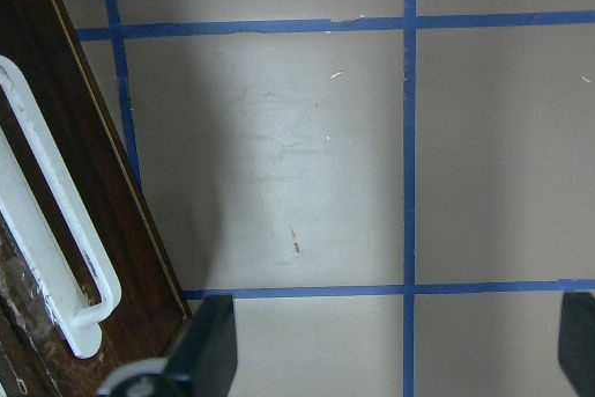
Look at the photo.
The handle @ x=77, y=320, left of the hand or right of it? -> Left
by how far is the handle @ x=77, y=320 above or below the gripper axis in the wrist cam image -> Down: 81 millimeters
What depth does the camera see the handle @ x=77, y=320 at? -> 320 millimeters
